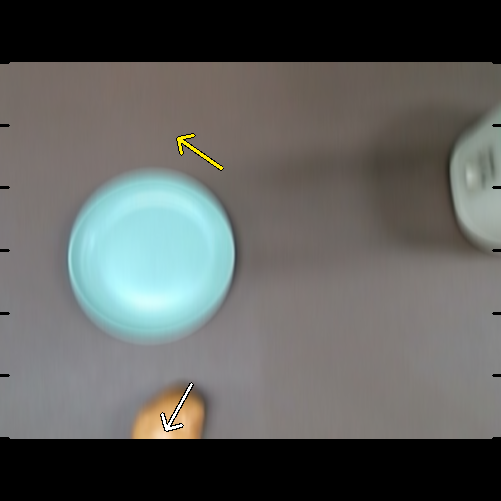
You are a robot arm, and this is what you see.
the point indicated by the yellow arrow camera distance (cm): 62.8
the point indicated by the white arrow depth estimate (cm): 51.9
